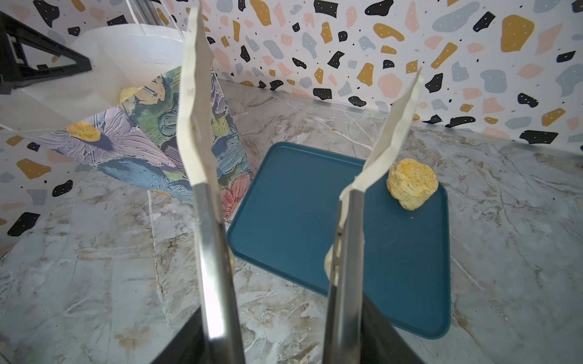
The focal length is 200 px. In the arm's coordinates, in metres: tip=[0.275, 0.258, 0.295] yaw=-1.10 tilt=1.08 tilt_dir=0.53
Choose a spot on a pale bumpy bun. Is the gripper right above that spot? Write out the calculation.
Pale bumpy bun: pixel (411, 182)
Where the gripper would land: (304, 321)
Error right in the image ≈ 0.204 m
Error up in the image ≈ 0.191 m
Image right, in the arm's axes = (cos(yaw), sin(yaw)) = (cos(-1.10), sin(-1.10)) = (0.454, -0.891)
Image up, in the arm's axes = (-sin(yaw), cos(yaw)) = (0.891, 0.454)
Move = error right × image right + error up × image up = 0.204 × (0.454, -0.891) + 0.191 × (0.891, 0.454) = (0.263, -0.095) m
New position = tip + move = (0.275, 0.258) + (0.263, -0.095) = (0.538, 0.163) m
Distance to move = √(0.263² + (-0.095)²) = 0.280 m
Lined up (within 0.02 m)? 0.280 ≥ 0.02, so no
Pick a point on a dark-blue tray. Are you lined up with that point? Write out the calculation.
Dark-blue tray: pixel (282, 230)
Where the gripper would land: (304, 321)
Error right in the image ≈ -0.035 m
Error up in the image ≈ 0.139 m
Image right, in the arm's axes = (cos(yaw), sin(yaw)) = (cos(-1.10), sin(-1.10)) = (0.454, -0.891)
Image up, in the arm's axes = (-sin(yaw), cos(yaw)) = (0.891, 0.454)
Move = error right × image right + error up × image up = -0.035 × (0.454, -0.891) + 0.139 × (0.891, 0.454) = (0.108, 0.094) m
New position = tip + move = (0.275, 0.258) + (0.108, 0.094) = (0.383, 0.352) m
Distance to move = √(0.108² + 0.094²) = 0.143 m
Lined up (within 0.02 m)? 0.143 ≥ 0.02, so no
